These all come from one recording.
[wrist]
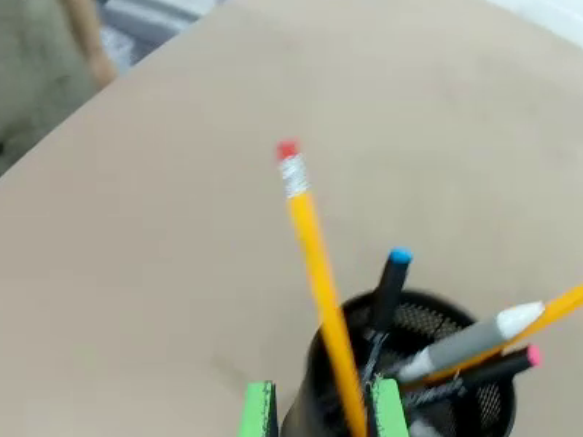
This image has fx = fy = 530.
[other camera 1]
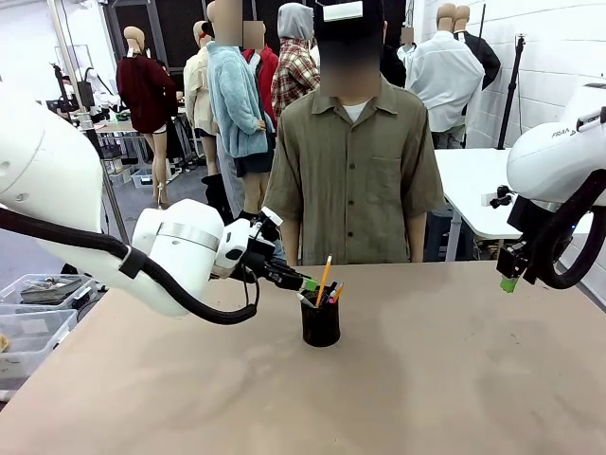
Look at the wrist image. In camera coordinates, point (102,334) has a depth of 27.8 cm.
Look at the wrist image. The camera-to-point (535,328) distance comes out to 18.1 cm.
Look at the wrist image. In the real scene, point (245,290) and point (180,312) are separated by 4.1 cm, point to point.
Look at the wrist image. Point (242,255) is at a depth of 32.2 cm.
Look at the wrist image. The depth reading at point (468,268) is 34.0 cm.
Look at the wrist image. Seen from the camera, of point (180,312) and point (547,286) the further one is point (547,286).
